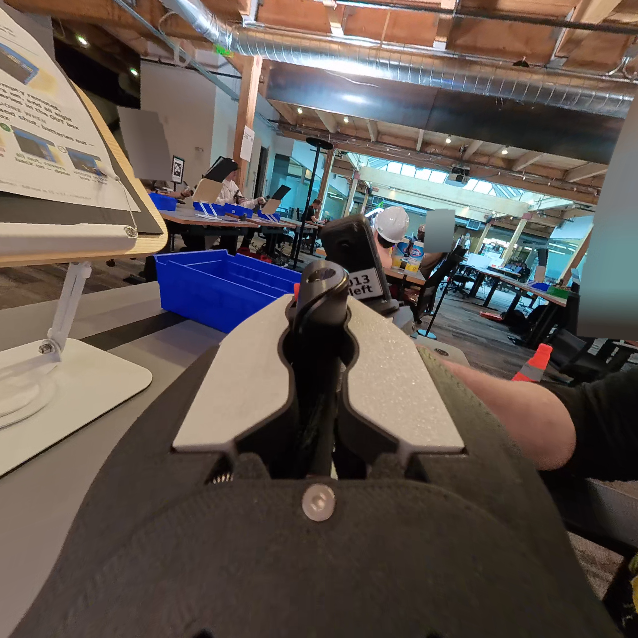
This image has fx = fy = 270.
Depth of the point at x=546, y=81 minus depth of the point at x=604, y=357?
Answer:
about 461 millimetres
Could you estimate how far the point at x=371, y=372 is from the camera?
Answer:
about 82 millimetres
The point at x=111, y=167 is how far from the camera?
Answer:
about 304 millimetres
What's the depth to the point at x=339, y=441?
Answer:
about 120 millimetres
